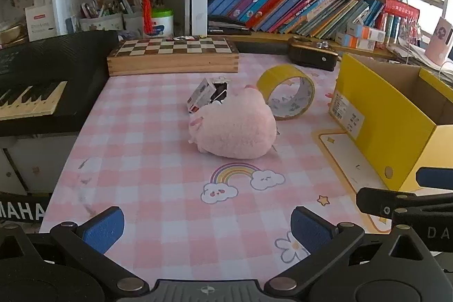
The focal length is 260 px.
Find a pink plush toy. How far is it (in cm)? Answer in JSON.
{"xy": [235, 130], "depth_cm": 30.0}
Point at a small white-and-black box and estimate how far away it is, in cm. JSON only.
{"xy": [207, 94], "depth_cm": 40.0}
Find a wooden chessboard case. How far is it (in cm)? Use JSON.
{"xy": [174, 55], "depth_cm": 52.6}
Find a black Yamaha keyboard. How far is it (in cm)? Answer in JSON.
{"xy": [7, 86], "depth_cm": 47.7}
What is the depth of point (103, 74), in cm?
51.7
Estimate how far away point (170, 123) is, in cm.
39.9
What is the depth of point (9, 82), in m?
0.482
